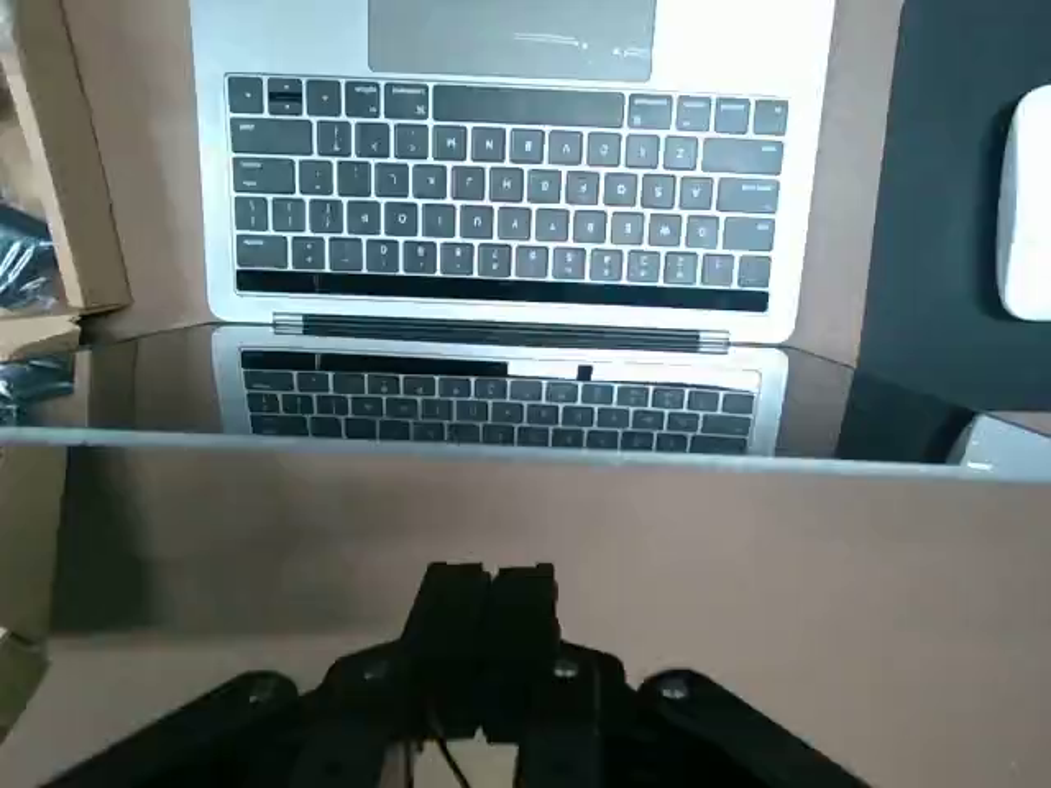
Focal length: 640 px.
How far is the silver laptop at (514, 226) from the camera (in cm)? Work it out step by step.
True size: about 30.5 cm
Edge pixels: (206, 226), (807, 226)
Apparent size = 807 - 206 = 601 px
Distance from the camera = focal length * true size / apparent size = 640 * 30.5 / 601 = 32.5 cm
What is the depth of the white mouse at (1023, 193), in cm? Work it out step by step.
True size: about 10.5 cm
Edge pixels: (1023, 99), (1023, 319)
Apparent size = 319 - 99 = 220 px
Distance from the camera = focal length * true size / apparent size = 640 * 10.5 / 220 = 30.5 cm
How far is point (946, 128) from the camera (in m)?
0.315
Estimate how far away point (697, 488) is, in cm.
35.4
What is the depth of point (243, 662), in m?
0.378
